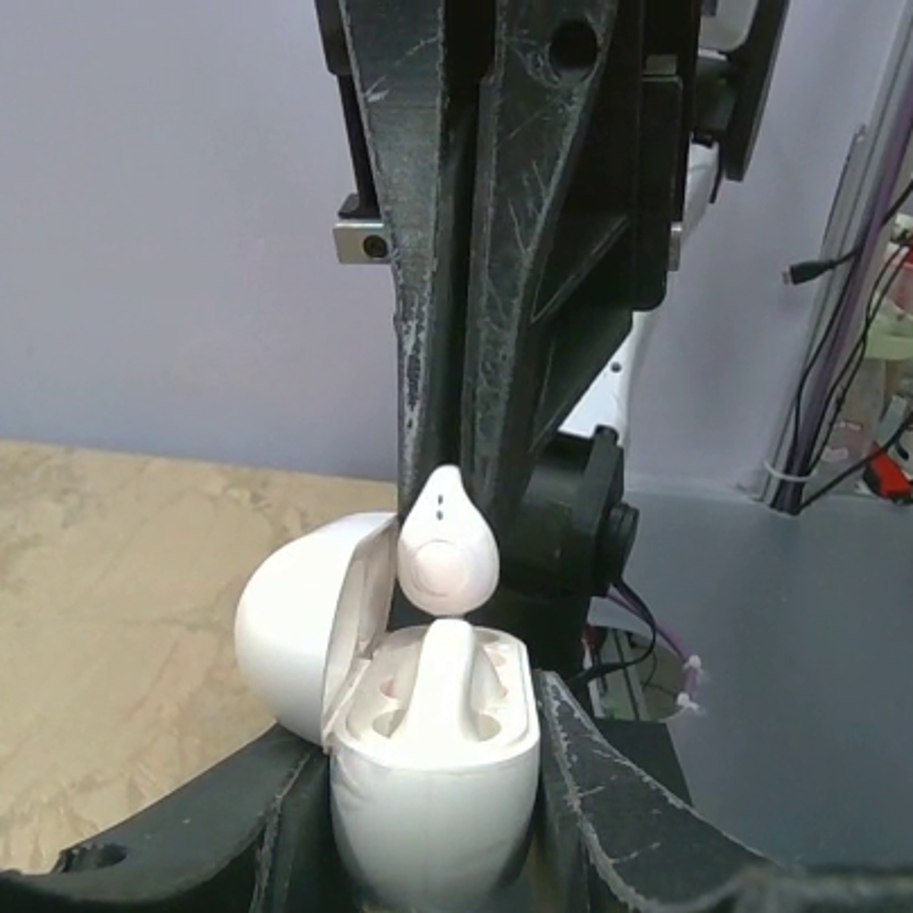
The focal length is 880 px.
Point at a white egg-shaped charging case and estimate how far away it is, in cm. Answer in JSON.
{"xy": [423, 712], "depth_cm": 10.1}
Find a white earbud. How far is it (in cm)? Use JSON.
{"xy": [448, 563], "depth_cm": 13.2}
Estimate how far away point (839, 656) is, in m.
0.581
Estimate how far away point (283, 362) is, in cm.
72.0
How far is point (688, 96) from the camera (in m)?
0.170
